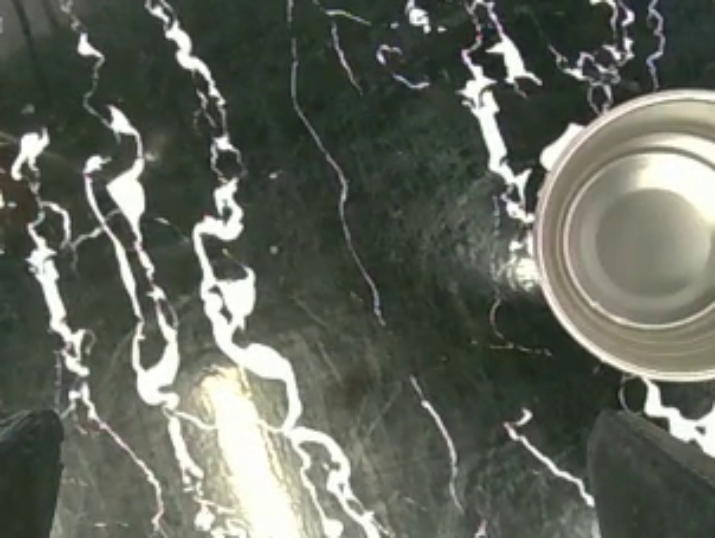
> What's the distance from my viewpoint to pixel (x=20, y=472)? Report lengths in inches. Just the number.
5.1
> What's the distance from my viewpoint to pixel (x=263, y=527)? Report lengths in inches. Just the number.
14.4
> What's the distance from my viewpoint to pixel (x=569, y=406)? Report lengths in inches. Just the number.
13.3
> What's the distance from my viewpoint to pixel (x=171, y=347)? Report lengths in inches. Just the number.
14.7
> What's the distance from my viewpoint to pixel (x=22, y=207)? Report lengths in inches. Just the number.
15.2
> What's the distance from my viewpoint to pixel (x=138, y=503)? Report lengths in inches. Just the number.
14.8
